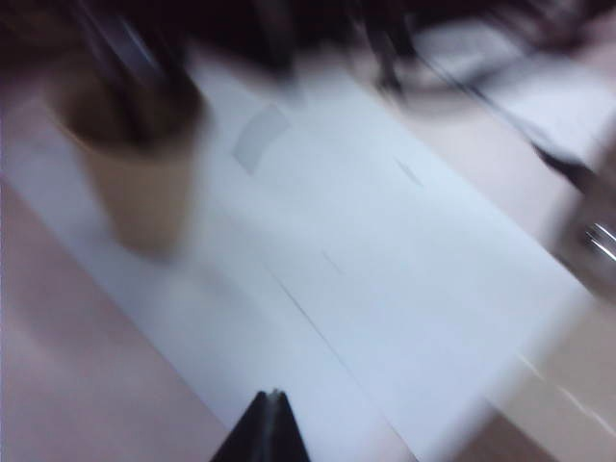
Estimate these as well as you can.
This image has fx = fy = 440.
What's the distance between the white paper sheet at (385, 289) and the surface at (177, 270) (cm)? A rough figure will do. Answer in JSON.
=> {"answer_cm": 14}
farther from camera: the surface at (308, 96) than the white paper sheet at (385, 289)? Answer in JSON.
=> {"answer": true}
Identify the one closer to the camera: the surface at (514, 161) or the surface at (218, 243). Answer in JSON.
=> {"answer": "surface at (218, 243)"}
Report the point-to-point distance between the surface at (514, 161) and the surface at (308, 96). Answer in cm. A rough figure will do. Answer in JSON.
=> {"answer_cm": 21}
Say whether the surface at (177, 270) is located less than 20 centimeters from the camera that shot this. Answer in JSON.
=> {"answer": false}
Which is the far one, the surface at (512, 372) or the surface at (124, 362)? Answer in JSON.
=> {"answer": "surface at (512, 372)"}
How far away from the viewer does the surface at (173, 320) sit (cm)? A rough figure will do. Answer in JSON.
=> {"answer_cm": 26}
